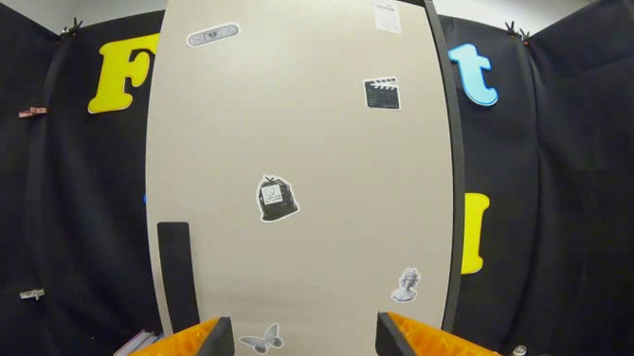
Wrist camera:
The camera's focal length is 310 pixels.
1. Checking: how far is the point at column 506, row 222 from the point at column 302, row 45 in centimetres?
Close to 101.3 centimeters.
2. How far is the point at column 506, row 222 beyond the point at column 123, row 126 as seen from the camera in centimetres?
By about 23.1 centimeters.
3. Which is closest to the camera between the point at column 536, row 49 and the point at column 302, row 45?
Pretty sure it's the point at column 302, row 45.
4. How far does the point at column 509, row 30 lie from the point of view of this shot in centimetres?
It's 105.2 centimeters away.
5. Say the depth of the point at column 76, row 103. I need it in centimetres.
About 71.8 centimeters from the camera.
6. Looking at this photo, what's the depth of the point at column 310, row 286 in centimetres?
Its depth is about 30.7 centimeters.
